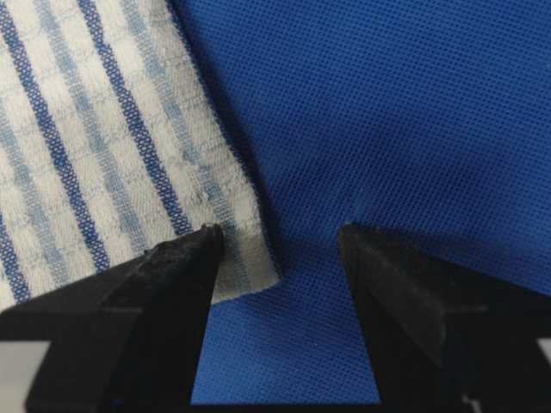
From the viewpoint of this photo, pixel (273,275) is 15.5 centimeters away.
In this image, the depth of pixel (164,113) is roughly 15.5 centimeters.
The image puts pixel (102,158) at a depth of 15.9 centimeters.
The camera's distance to pixel (373,218) comes out to 15.8 centimeters.
